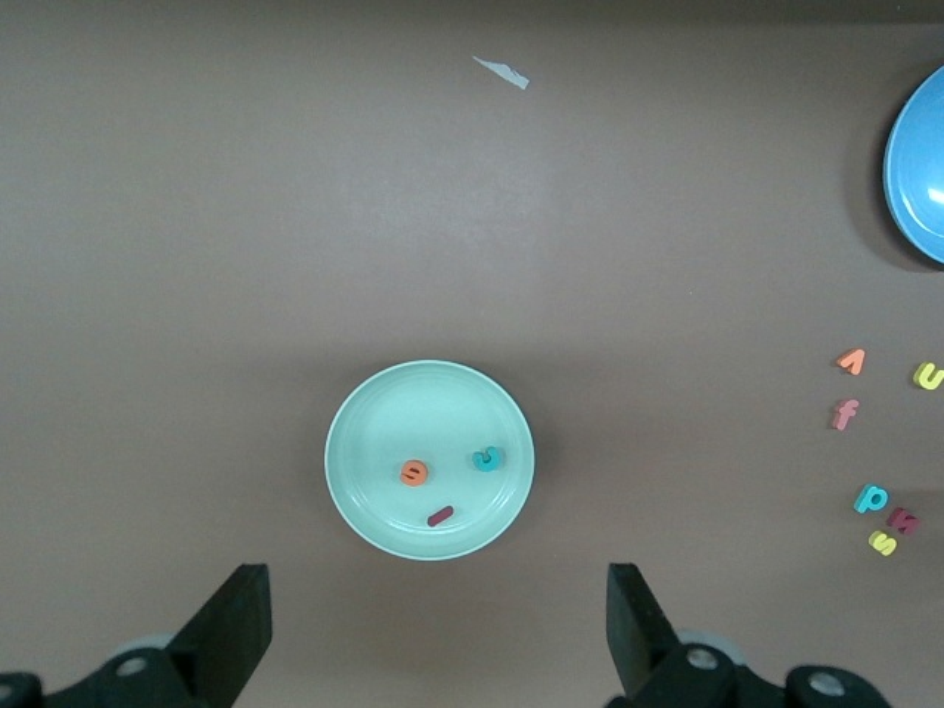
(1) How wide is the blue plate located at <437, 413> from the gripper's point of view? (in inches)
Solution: 7.7 inches.
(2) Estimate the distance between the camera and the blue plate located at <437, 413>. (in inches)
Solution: 21.8 inches.
